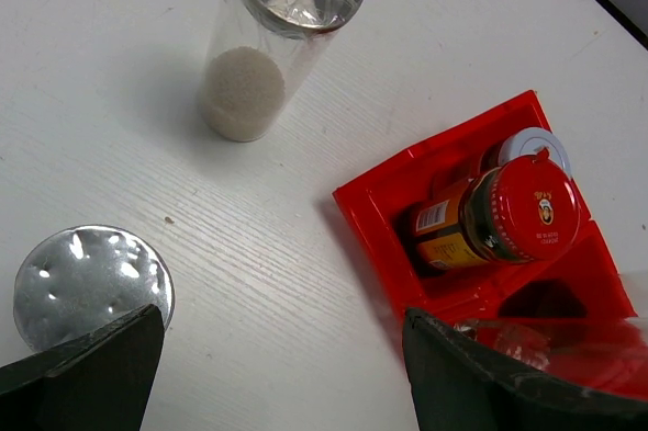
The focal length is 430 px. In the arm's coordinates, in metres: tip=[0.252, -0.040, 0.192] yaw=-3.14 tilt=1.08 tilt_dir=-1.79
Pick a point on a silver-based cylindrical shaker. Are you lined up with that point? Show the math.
Silver-based cylindrical shaker: pixel (266, 46)
Spot straight below the gripper: (197, 324)
Error right in the picture ≈ 0.009 m
Error up in the picture ≈ 0.139 m
Picture right, in the arm's axes = (cos(yaw), sin(yaw)) = (cos(-3.14), sin(-3.14)) = (-1.000, -0.002)
Picture up, in the arm's axes = (-sin(yaw), cos(yaw)) = (0.002, -1.000)
Move = error right × picture right + error up × picture up = 0.009 × (-1.000, -0.002) + 0.139 × (0.002, -1.000) = (-0.009, -0.139) m
Target = tip + move = (0.252, -0.040) + (-0.009, -0.139) = (0.243, -0.179) m
Distance to move = √((-0.009)² + (-0.139)²) = 0.139 m
Lined up (within 0.02 m)? 0.139 ≥ 0.02, so no
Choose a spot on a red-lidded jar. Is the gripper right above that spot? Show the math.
Red-lidded jar: pixel (515, 214)
Spot straight below the gripper: (197, 324)
Error right in the picture ≈ 0.157 m
Error up in the picture ≈ 0.063 m
Picture right, in the arm's axes = (cos(yaw), sin(yaw)) = (cos(-3.14), sin(-3.14)) = (-1.000, -0.002)
Picture up, in the arm's axes = (-sin(yaw), cos(yaw)) = (0.002, -1.000)
Move = error right × picture right + error up × picture up = 0.157 × (-1.000, -0.002) + 0.063 × (0.002, -1.000) = (-0.157, -0.063) m
Target = tip + move = (0.252, -0.040) + (-0.157, -0.063) = (0.095, -0.103) m
Distance to move = √((-0.157)² + (-0.063)²) = 0.169 m
Lined up (within 0.02 m)? 0.169 ≥ 0.02, so no
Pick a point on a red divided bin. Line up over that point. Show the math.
Red divided bin: pixel (579, 284)
Spot straight below the gripper: (197, 324)
Error right in the picture ≈ 0.329 m
Error up in the picture ≈ 0.037 m
Picture right, in the arm's axes = (cos(yaw), sin(yaw)) = (cos(-3.14), sin(-3.14)) = (-1.000, -0.002)
Picture up, in the arm's axes = (-sin(yaw), cos(yaw)) = (0.002, -1.000)
Move = error right × picture right + error up × picture up = 0.329 × (-1.000, -0.002) + 0.037 × (0.002, -1.000) = (-0.329, -0.038) m
Target = tip + move = (0.252, -0.040) + (-0.329, -0.038) = (-0.077, -0.078) m
Distance to move = √((-0.329)² + (-0.038)²) = 0.331 m
Lined up before moving (within 0.02 m)? 0.331 ≥ 0.02, so no
